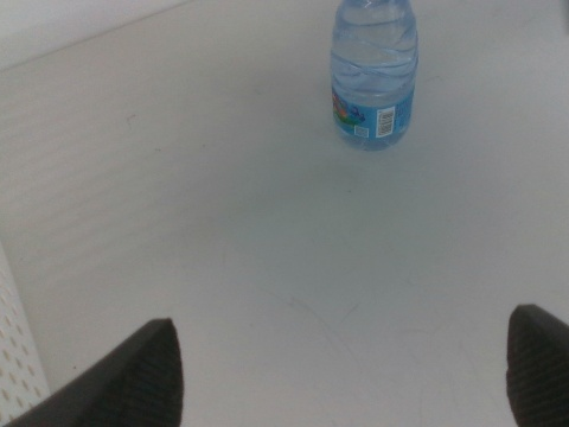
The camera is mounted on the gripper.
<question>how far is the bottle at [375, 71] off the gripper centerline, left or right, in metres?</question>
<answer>right 0.026</answer>
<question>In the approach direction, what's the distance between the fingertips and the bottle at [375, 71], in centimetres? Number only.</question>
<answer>28.4</answer>
